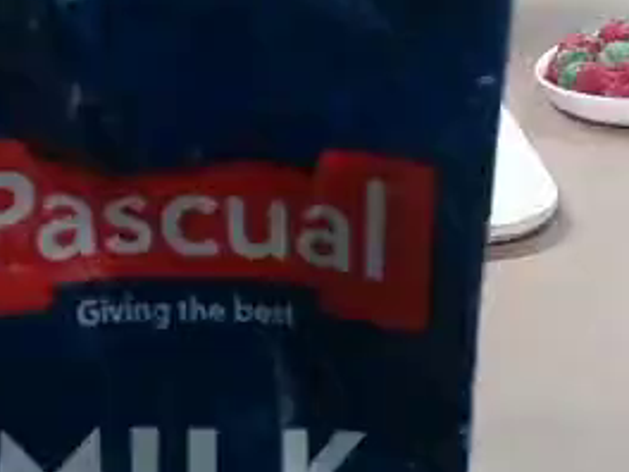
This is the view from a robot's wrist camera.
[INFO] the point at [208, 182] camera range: 0.081 m
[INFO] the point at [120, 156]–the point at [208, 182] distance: 0.008 m
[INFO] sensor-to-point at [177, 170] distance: 0.081 m
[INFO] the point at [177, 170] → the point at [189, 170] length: 0.001 m
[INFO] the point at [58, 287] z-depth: 0.084 m
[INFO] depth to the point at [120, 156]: 0.080 m
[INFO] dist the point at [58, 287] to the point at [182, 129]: 0.019 m
